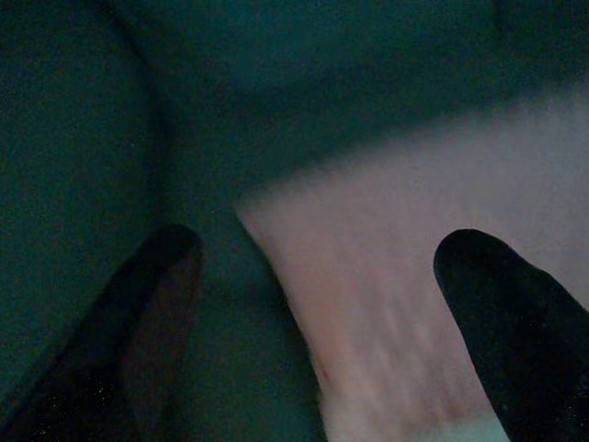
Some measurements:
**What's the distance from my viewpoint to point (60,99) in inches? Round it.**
13

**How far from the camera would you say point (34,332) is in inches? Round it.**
9

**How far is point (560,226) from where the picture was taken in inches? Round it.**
10

